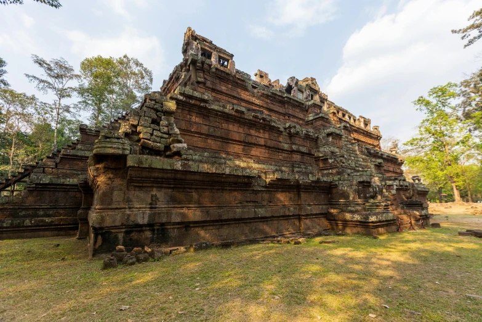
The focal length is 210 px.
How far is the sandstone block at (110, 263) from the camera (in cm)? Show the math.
Edges: (102, 263), (117, 263)
True span ~ 27.4 cm
Span in the image = 117 - 102 = 15 px
Depth = focal length * true span / span in the image = 210 * 27.4 / 15 = 383.6 cm
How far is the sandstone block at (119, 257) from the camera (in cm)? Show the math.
Edges: (111, 254), (127, 254)
True span ~ 30.6 cm
Span in the image = 127 - 111 = 16 px
Depth = focal length * true span / span in the image = 210 * 30.6 / 16 = 401.6 cm
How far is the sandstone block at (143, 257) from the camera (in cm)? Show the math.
Edges: (136, 259), (149, 256)
True span ~ 26.9 cm
Span in the image = sqrt((149 - 136)**2 + (259 - 256)**2) = 13 px
Depth = focal length * true span / span in the image = 210 * 26.9 / 13 = 434.5 cm
